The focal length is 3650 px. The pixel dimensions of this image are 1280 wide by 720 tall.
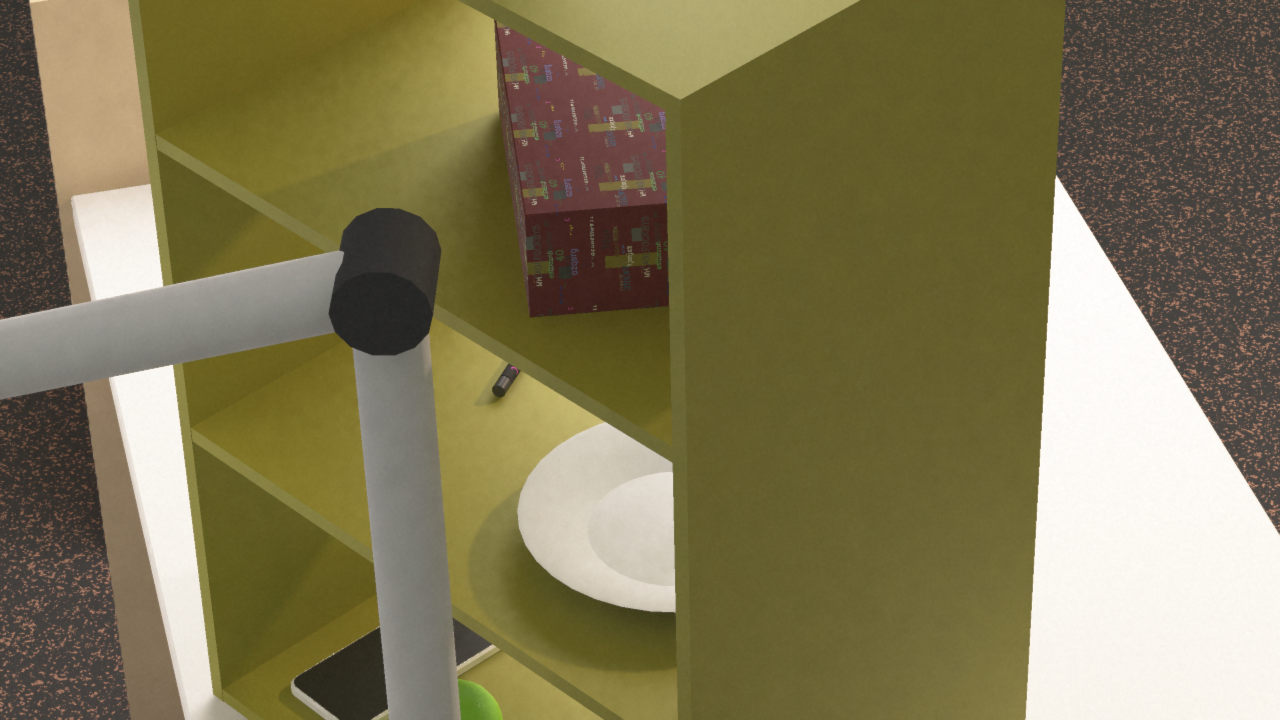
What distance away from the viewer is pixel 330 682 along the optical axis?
2.386 metres

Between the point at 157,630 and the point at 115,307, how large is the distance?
133.6 centimetres

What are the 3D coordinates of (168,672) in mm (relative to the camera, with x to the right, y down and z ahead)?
(-412, 273, 3192)

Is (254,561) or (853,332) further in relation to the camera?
(254,561)

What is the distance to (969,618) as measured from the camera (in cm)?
216.0

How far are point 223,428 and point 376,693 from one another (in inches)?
8.86

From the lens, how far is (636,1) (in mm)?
1825

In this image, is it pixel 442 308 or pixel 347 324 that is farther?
pixel 442 308

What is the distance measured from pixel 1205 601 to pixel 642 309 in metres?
0.638

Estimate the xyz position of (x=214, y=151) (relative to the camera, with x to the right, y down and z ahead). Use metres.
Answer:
(-0.247, -0.121, 2.120)

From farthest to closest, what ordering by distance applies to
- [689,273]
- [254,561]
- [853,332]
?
[254,561] → [853,332] → [689,273]

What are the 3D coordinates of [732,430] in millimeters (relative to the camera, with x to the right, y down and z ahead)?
(48, 37, 1900)

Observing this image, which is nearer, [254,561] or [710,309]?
[710,309]

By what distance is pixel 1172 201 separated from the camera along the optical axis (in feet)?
13.944

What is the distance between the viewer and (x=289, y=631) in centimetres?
242.0

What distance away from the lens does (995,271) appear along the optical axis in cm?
201.8

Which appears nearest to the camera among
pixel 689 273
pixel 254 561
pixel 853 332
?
pixel 689 273

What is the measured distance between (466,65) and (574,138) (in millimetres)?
210

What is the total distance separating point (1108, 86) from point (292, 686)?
2.283 metres

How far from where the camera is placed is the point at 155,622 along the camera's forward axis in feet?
10.353

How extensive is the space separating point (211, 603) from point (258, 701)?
0.260 ft

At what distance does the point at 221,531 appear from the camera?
232.8cm

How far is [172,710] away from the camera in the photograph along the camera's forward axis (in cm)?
321.8
